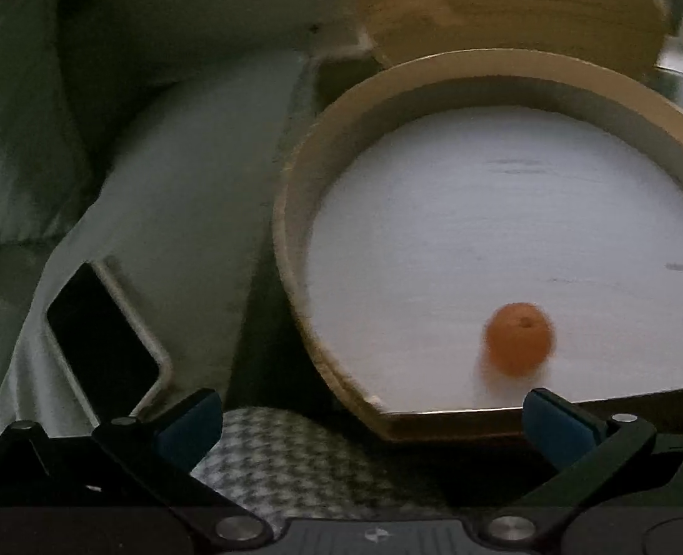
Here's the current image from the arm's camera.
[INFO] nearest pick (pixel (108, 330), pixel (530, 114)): pixel (108, 330)
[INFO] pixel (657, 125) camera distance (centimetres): 32.6
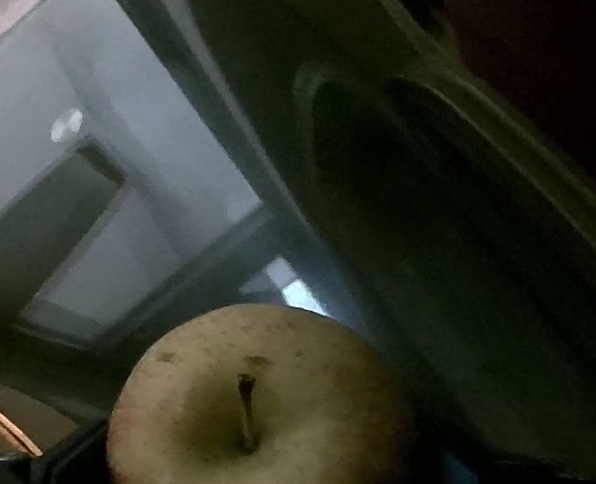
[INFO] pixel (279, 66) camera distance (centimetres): 26.2
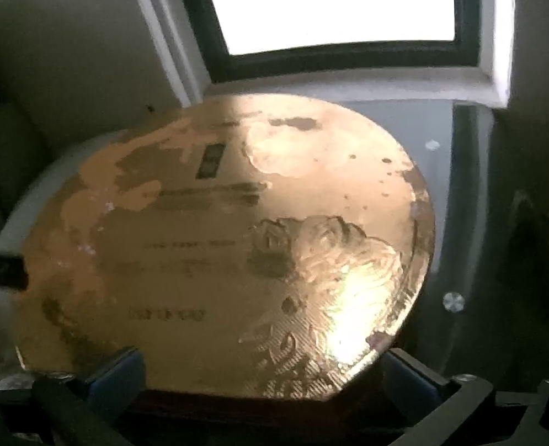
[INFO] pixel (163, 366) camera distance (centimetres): 23.8
